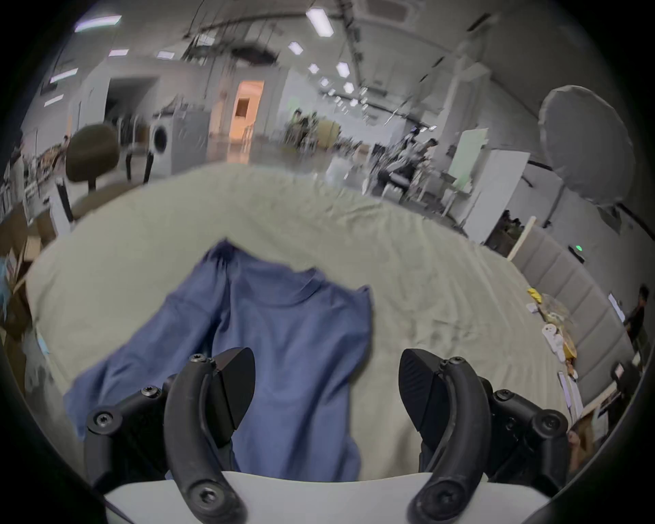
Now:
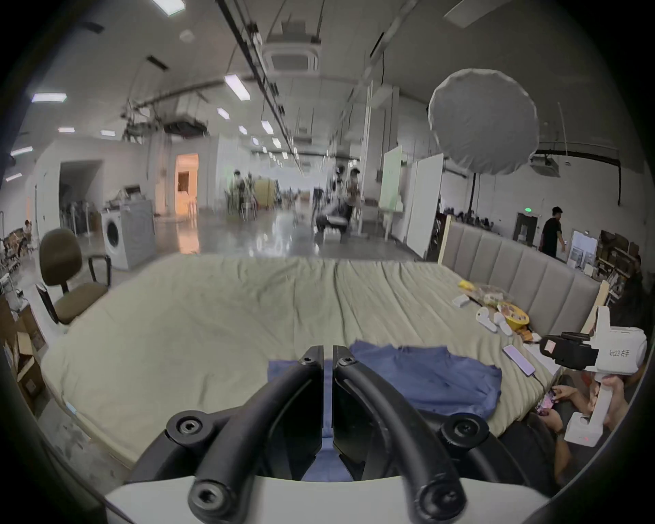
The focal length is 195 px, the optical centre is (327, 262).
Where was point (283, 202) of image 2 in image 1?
[342, 149]
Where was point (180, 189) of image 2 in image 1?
[238, 114]
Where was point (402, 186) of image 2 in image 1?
[476, 169]
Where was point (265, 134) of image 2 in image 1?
[337, 77]
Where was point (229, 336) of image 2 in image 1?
[318, 269]
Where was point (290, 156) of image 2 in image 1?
[358, 105]
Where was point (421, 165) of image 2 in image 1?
[500, 156]
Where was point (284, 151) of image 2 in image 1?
[354, 99]
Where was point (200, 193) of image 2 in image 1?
[259, 120]
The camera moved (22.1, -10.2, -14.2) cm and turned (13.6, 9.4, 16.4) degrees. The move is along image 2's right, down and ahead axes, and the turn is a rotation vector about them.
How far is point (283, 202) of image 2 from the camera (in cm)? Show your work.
Match in image 1: (342, 149)
Lens distortion: too large to triangulate
Depth by eye ~ 708.6 cm
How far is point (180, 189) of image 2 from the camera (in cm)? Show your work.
Match in image 1: (238, 114)
Lens distortion: too large to triangulate
Depth by eye ~ 554.4 cm
